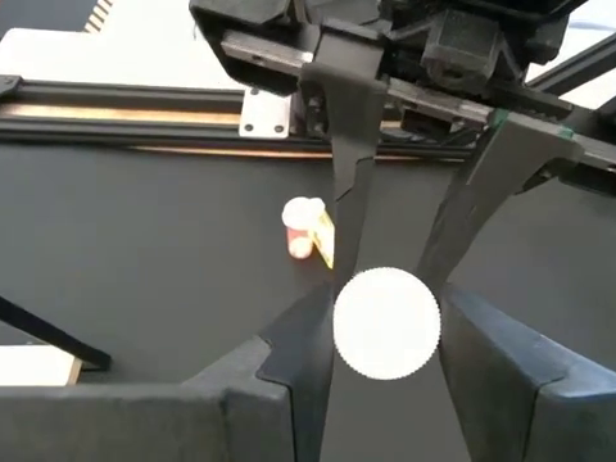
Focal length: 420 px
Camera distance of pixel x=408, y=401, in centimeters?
around 32.0 cm

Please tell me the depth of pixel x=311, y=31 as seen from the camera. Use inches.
around 6.5 in

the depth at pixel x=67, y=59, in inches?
around 20.4 in

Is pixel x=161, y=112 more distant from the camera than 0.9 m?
no

